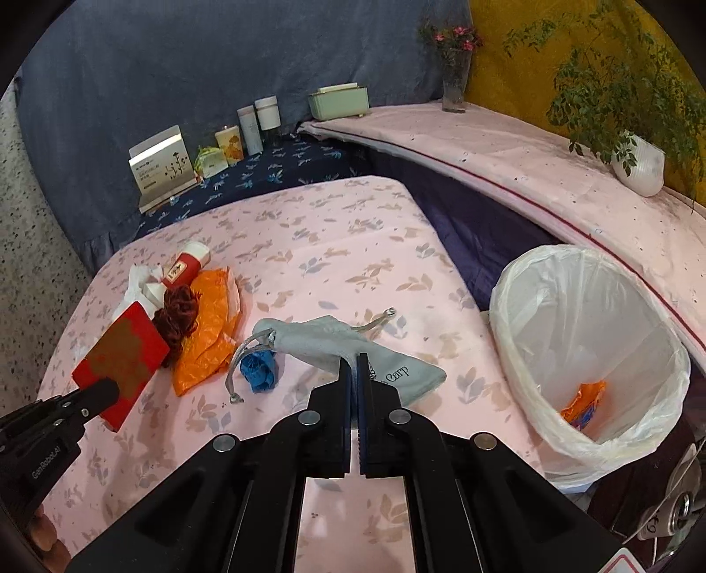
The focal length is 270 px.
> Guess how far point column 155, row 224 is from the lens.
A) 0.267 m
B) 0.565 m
B
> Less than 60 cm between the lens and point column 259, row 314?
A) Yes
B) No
A
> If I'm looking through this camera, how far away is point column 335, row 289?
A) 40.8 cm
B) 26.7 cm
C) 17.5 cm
B
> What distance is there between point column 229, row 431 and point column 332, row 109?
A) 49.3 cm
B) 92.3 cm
B
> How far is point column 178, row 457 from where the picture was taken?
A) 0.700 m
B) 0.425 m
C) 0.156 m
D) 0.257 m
C
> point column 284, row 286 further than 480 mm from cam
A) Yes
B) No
B
